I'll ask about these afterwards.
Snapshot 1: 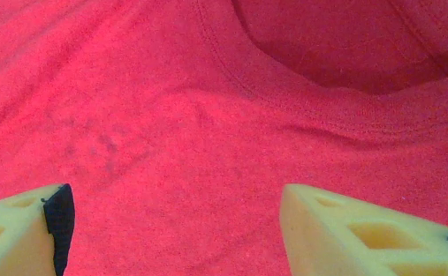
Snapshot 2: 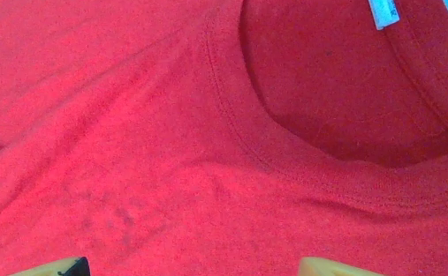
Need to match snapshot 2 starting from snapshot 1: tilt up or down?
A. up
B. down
A

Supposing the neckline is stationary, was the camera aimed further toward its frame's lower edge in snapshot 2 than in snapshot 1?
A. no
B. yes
A

